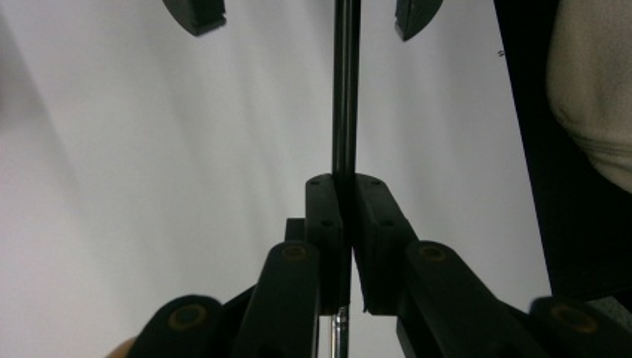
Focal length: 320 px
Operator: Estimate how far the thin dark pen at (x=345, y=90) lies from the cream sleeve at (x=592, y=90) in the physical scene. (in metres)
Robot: 0.185 metres
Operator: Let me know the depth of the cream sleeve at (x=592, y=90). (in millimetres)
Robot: 186 millimetres
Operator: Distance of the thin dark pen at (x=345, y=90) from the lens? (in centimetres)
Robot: 8.4 centimetres
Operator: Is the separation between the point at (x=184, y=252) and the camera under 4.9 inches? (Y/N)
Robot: N
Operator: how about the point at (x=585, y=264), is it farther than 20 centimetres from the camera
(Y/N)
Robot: Y
